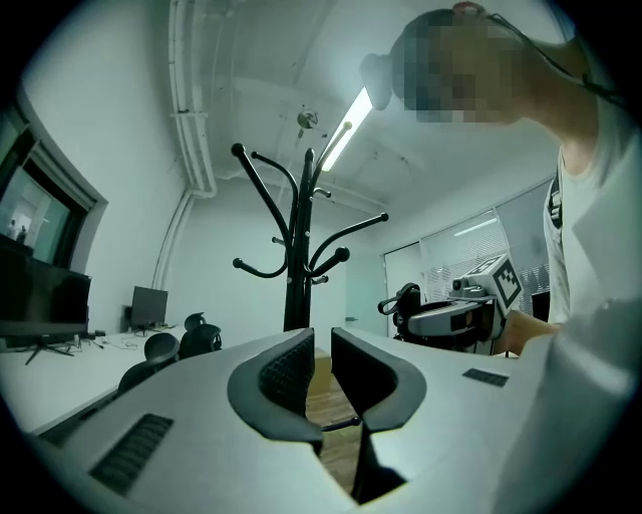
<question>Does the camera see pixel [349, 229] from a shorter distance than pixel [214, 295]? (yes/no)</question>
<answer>yes</answer>
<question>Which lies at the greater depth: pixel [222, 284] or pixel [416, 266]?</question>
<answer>Pixel [416, 266] is the more distant one.</answer>
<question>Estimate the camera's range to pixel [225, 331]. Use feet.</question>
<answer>Close to 6.4 ft.</answer>
